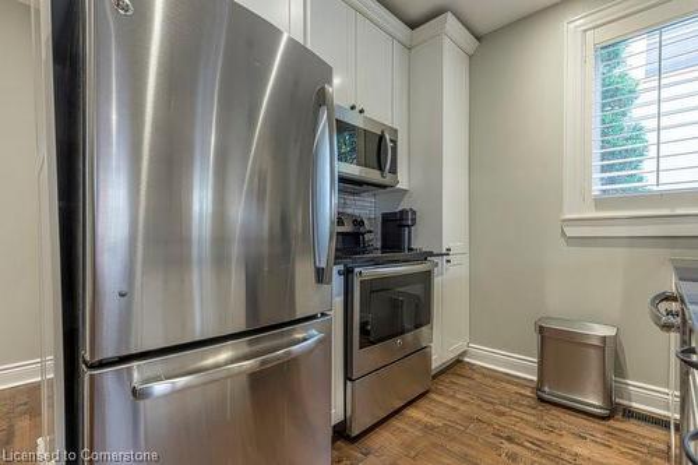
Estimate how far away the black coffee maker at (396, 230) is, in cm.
226.6
